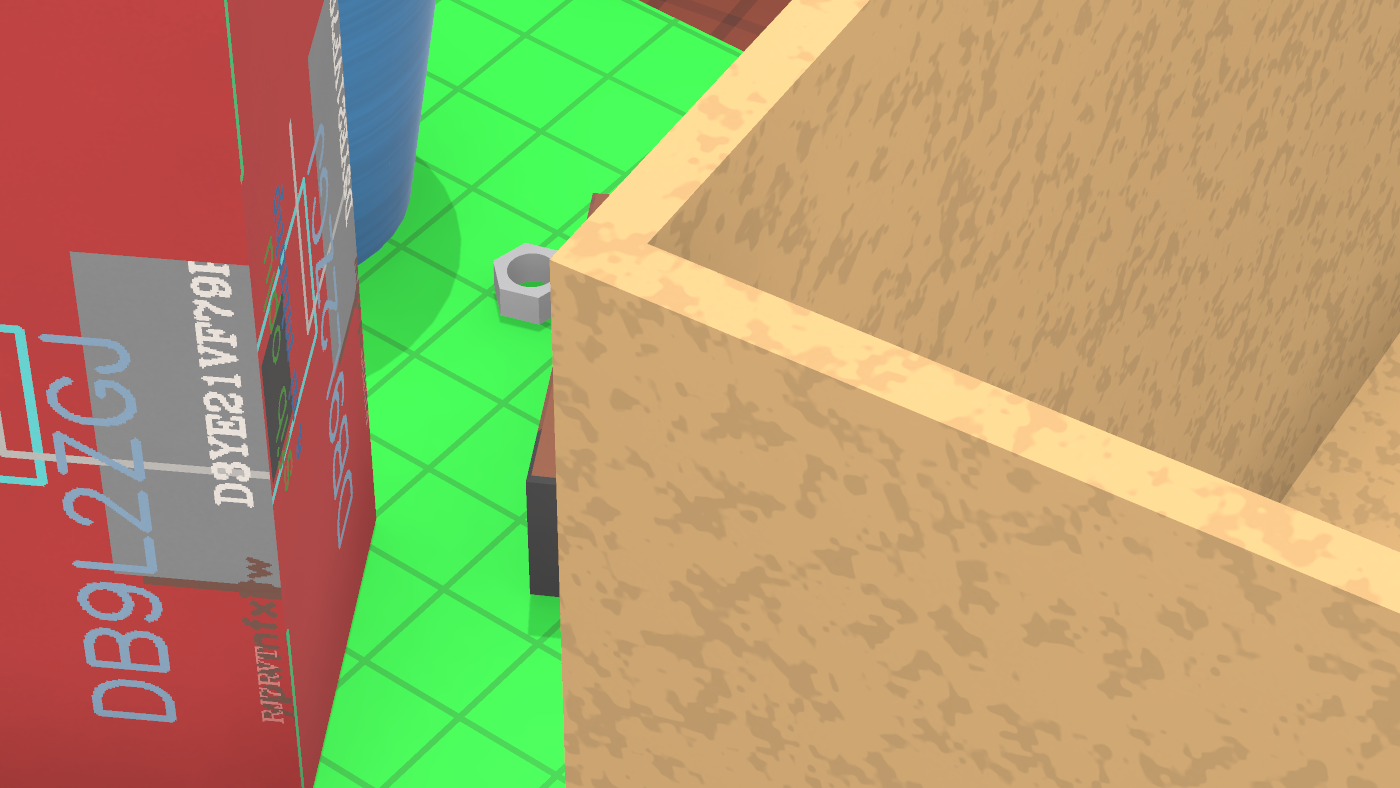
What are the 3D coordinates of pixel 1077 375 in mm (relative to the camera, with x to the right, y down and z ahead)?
(53, -3, 577)

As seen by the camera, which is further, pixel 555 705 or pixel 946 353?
pixel 555 705

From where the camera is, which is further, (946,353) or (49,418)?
(49,418)

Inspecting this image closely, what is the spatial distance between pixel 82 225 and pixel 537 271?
0.605 feet

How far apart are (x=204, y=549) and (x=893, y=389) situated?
0.221m

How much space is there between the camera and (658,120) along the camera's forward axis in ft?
2.558

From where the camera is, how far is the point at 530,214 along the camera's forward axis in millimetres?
761

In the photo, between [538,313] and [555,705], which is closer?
[555,705]

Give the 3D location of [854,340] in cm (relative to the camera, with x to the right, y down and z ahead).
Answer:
(1.6, -0.5, 41.9)

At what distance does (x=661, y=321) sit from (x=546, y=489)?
0.824ft

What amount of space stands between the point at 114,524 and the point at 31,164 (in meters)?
0.070

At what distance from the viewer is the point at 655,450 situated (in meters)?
0.438

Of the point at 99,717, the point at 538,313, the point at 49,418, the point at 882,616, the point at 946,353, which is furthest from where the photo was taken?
the point at 538,313

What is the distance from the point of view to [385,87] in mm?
720

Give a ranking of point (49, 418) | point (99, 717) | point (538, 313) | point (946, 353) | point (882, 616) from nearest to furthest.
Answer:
1. point (882, 616)
2. point (946, 353)
3. point (49, 418)
4. point (99, 717)
5. point (538, 313)

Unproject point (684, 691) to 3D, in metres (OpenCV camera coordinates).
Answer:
(-0.002, 0.033, 0.462)

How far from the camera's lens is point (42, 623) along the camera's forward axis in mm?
629

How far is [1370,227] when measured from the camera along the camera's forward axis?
690 millimetres

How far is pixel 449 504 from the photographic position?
2.321ft

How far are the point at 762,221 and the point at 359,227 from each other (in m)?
0.296

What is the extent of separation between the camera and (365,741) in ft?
2.196

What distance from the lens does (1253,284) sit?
64.0cm

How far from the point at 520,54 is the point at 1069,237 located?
10.24 inches
